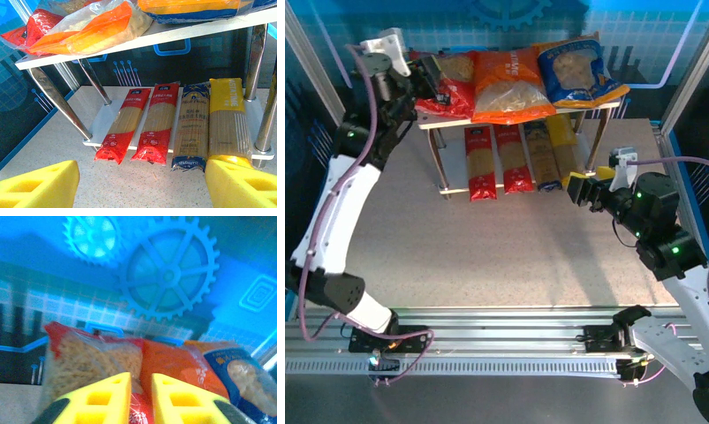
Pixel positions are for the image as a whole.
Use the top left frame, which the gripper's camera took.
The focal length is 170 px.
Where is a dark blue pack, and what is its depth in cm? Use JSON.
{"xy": [192, 125], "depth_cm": 41.2}
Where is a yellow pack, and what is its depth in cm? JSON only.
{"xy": [228, 121], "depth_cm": 39.2}
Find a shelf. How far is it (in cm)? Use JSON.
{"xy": [104, 123], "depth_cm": 56.5}
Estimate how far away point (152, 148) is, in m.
0.395
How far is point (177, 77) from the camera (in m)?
0.665
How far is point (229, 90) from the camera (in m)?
0.465
